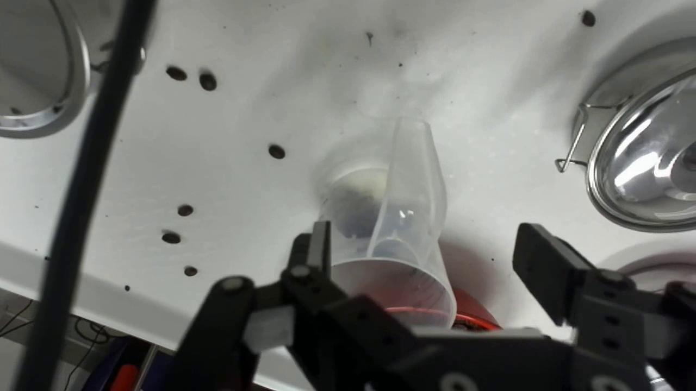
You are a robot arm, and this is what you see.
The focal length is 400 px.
Tell me if the bowl at (476, 307) is beyond 45 cm from the camera.
Answer: nope
How far back from the lens is the point at (212, 281) in cm?
Answer: 32.8 cm
Looking at this photo, what's the depth of the point at (547, 153) in cm?
Answer: 24.0 cm
In this image, which is closer: the point at (422, 45) or the point at (333, 159)?
Answer: the point at (422, 45)
How far back from the lens is the point at (422, 86) in cm?
Answer: 21.7 cm
How far into the scene is the point at (532, 128), counting from the camera in cm?
Answer: 23.0 cm
the depth at the point at (650, 46) in cm?
Answer: 19.8 cm
